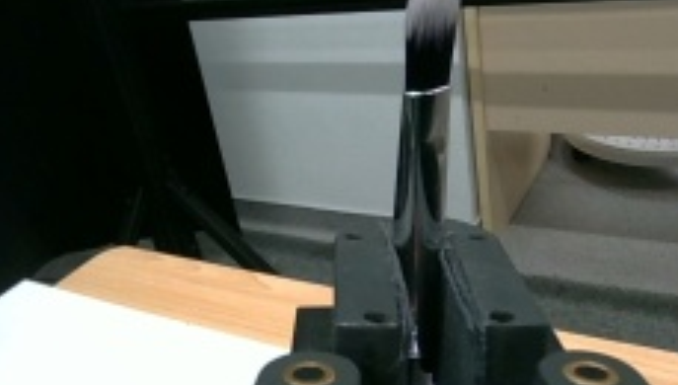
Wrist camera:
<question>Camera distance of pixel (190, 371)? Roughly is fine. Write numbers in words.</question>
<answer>four hundred thirty-two millimetres</answer>
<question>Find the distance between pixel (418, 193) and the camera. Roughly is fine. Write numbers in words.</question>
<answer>ninety-three millimetres</answer>
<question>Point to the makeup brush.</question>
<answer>(421, 131)</answer>
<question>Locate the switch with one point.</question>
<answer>not visible</answer>
